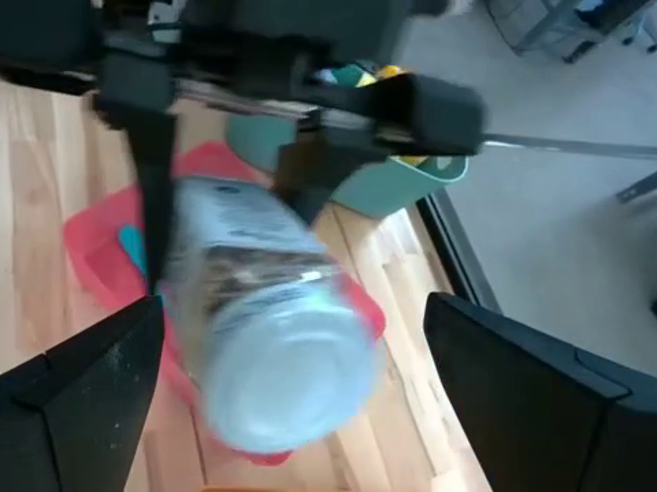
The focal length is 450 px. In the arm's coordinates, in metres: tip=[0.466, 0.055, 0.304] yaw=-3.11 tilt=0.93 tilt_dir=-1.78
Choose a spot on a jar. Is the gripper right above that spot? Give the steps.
Jar: at (266, 357)
Going straight down, the gripper lands at: (310, 322)
Error right in the picture ~ -0.010 m
Error up in the picture ~ -0.008 m
Picture right, in the arm's axes = (cos(yaw), sin(yaw)) = (cos(-3.11), sin(-3.11)) = (-1.000, -0.032)
Picture up, in the arm's axes = (-sin(yaw), cos(yaw)) = (0.032, -1.000)
Move = error right * picture right + error up * picture up = -0.010 * (-1.000, -0.032) + (-0.008) * (0.032, -1.000) = (0.010, 0.008) m
New position = tip + move = (0.466, 0.055) + (0.010, 0.008) = (0.476, 0.063) m
Distance to move = sqrt(0.010**2 + 0.008**2) = 0.013 m
Lined up (within 0.02 m)? 0.013 < 0.02, so yes
